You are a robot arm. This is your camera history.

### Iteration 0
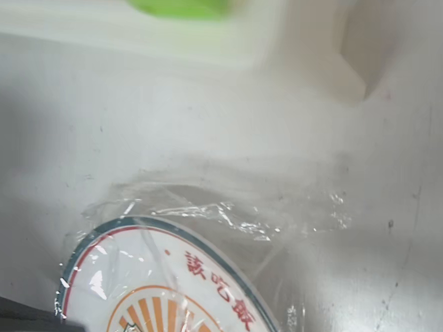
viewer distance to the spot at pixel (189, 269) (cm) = 16.6
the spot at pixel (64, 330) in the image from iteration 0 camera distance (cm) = 21.0

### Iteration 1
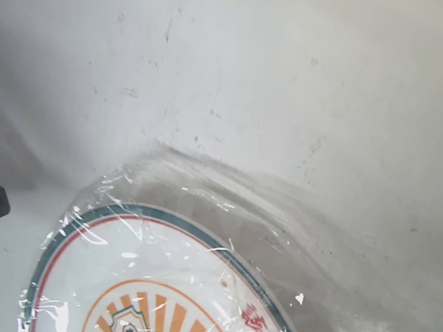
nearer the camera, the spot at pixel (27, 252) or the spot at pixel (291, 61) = spot at pixel (291, 61)
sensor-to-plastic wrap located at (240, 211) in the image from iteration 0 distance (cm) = 15.9
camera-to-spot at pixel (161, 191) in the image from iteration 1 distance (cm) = 16.2
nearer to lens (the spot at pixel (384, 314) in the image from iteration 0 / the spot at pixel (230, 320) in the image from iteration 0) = spot at pixel (384, 314) in the image from iteration 0
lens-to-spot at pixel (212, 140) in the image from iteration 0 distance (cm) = 16.7
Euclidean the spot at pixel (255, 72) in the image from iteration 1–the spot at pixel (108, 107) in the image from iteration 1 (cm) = 8.1
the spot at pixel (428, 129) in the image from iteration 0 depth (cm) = 11.6
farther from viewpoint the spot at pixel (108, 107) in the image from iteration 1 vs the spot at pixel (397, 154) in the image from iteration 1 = spot at pixel (108, 107) in the image from iteration 1
